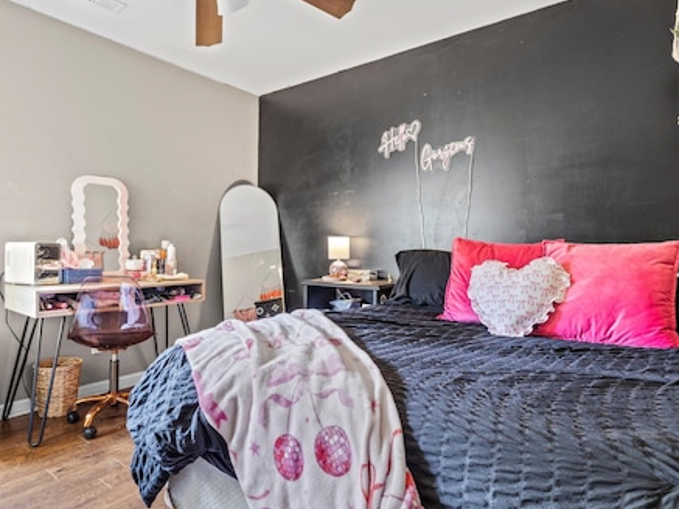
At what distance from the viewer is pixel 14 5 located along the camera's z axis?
2640 millimetres

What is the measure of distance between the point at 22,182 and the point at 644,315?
3240 mm

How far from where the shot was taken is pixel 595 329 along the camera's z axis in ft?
6.12

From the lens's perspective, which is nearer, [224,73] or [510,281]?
[510,281]

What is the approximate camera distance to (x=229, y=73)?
3766 mm

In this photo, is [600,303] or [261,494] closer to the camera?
[261,494]

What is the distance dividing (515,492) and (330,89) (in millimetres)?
3519

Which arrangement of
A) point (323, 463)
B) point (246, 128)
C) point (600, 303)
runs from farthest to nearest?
1. point (246, 128)
2. point (600, 303)
3. point (323, 463)

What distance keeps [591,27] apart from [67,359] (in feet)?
12.0

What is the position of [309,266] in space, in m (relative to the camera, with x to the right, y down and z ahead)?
(-0.26, 0.10, 3.97)

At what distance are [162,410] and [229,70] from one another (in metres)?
3.09

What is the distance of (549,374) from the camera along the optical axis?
1359mm

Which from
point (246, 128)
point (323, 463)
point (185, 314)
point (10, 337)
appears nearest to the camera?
point (323, 463)

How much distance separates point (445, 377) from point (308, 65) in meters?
3.06

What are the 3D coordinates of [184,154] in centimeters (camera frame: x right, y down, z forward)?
(-124, -80, 362)

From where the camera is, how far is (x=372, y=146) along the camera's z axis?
3.58m

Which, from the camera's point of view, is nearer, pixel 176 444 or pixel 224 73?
pixel 176 444

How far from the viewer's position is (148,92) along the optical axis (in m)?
3.37

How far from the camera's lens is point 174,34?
10.1ft

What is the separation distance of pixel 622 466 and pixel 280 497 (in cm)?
71

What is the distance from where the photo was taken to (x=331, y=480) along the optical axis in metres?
1.05

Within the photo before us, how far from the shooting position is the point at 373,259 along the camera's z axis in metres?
3.56

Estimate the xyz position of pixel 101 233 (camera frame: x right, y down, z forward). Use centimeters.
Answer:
(-162, -14, 307)
